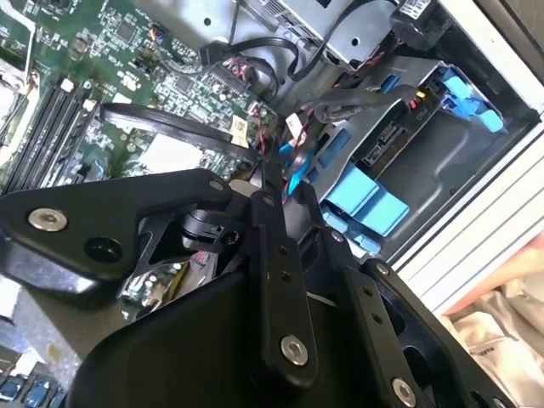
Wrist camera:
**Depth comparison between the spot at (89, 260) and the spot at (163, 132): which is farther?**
the spot at (163, 132)

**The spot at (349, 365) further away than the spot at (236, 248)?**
nope

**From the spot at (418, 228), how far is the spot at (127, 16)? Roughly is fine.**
275mm

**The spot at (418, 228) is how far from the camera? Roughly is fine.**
225mm

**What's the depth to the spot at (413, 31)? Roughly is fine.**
188mm

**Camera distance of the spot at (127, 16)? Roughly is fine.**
268mm

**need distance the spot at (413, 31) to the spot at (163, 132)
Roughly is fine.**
150mm

